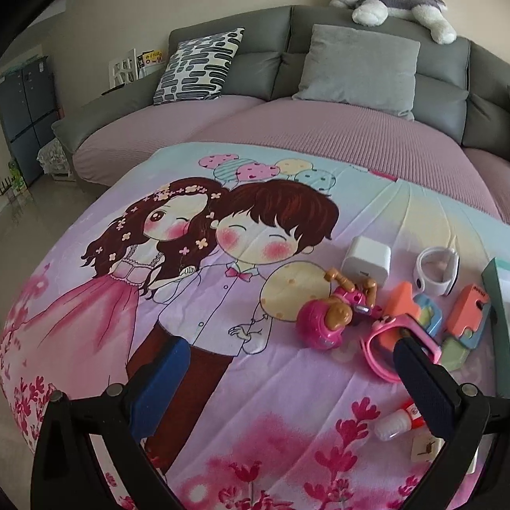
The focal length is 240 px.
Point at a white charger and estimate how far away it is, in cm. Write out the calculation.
Location: (368, 257)
Endpoints: (345, 255), (389, 269)
Span in pixels = √((389 - 345)² + (269 - 255)²) = 46 px
Real span ≈ 4.1 cm
Distance = focal length · real span / span in pixels = 240 · 4.1 / 46 = 21.4 cm
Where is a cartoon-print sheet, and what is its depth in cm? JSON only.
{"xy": [209, 246], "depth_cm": 24.9}
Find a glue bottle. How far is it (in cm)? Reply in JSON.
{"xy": [407, 418], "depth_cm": 13.4}
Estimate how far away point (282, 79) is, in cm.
77.6
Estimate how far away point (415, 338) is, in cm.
16.0
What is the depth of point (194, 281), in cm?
22.3
